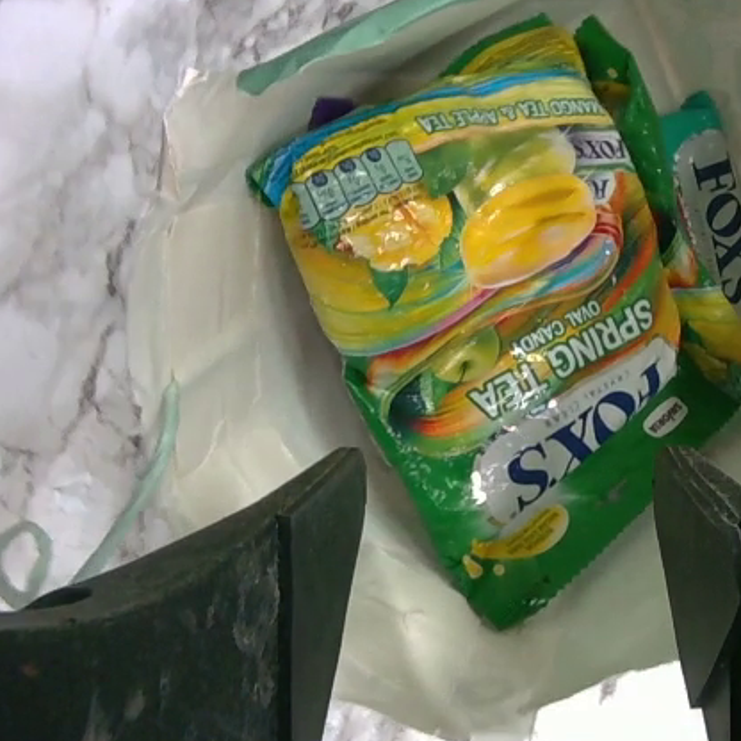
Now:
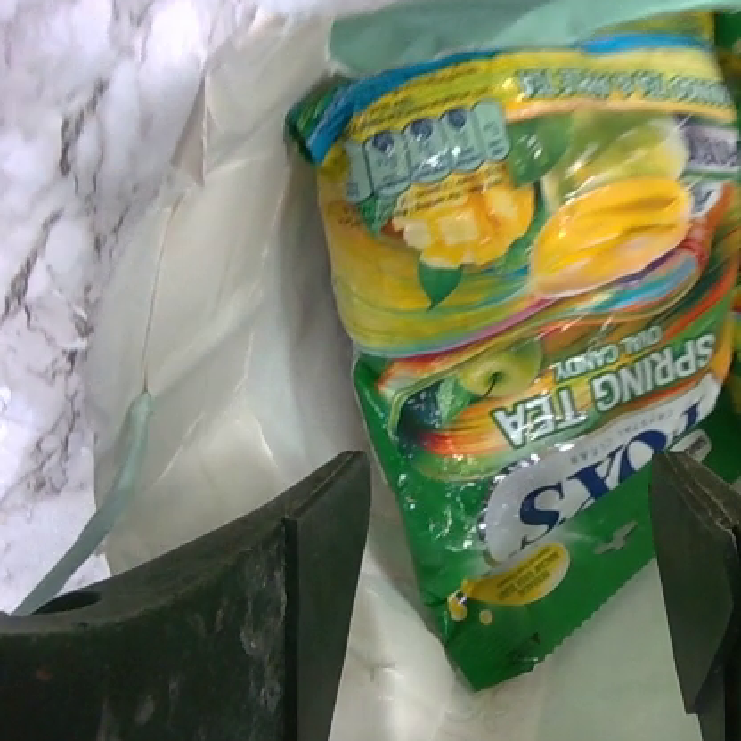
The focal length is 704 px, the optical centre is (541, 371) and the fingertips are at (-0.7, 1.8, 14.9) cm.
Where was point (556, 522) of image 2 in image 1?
[547, 483]
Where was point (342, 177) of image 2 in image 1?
[297, 213]
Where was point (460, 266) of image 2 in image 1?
[404, 267]
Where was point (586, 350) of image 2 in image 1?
[536, 328]
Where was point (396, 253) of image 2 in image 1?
[350, 264]
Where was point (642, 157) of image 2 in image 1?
[536, 162]
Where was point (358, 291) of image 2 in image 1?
[330, 302]
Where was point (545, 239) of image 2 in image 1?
[469, 236]
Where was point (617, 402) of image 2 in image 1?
[574, 368]
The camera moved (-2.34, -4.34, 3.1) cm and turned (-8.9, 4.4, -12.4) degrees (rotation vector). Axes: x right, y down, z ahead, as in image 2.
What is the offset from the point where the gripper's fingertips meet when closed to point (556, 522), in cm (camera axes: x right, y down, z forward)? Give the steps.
In image 1: (547, 483)
Lens distortion: small
With the camera's turn undone = (547, 483) rotated by (8.9, -4.4, 12.4) degrees = (481, 367)
Parallax in y = 367 - 522 = -155 px
Pixels from centre = 367 - 371 = -4 px
Depth = (focal length * move down - pixels from centre * move ahead) / parallax = (704 * (-4.34) - (-4) * 3.1) / (-155) = (-3055.36 - (-12.4)) / (-155) = -3042.96 / (-155) = 19.6 cm
Right of the camera = (x - centre x) * depth / focal length = (556 - 541) * 19.6 / 704 = 0.4 cm
Down from the camera = (y - centre y) * depth / focal length = (522 - 371) * 19.6 / 704 = 4.2 cm
Offset = (right, down, depth) - fingertips = (0.4, 4.2, 19.6) - (-0.7, 1.8, 14.9) = (1.1, 2.4, 4.7) cm
Between the fingers? no
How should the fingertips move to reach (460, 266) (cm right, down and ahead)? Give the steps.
In image 1: (404, 267)
Lens distortion: small
With the camera's turn undone = (404, 267) rotated by (8.9, -4.4, 12.4) degrees = (380, 114)
Parallax in y = 114 - 266 = -152 px
Pixels from centre = 114 - 371 = -257 px
Depth = (focal length * move down - pixels from centre * move ahead) / parallax = (704 * (-4.34) - (-257) * 3.1) / (-152) = (-3055.36 - (-796.7)) / (-152) = -2258.66 / (-152) = 14.9 cm
Right of the camera = (x - centre x) * depth / focal length = (460 - 541) * 14.9 / 704 = -1.7 cm
Down from the camera = (y - centre y) * depth / focal length = (266 - 371) * 14.9 / 704 = -2.2 cm
Offset = (right, down, depth) - fingertips = (-1.7, -2.2, 14.9) - (-0.7, 1.8, 14.9) = (-1.0, -4.0, 0.0) cm
Between the fingers? no
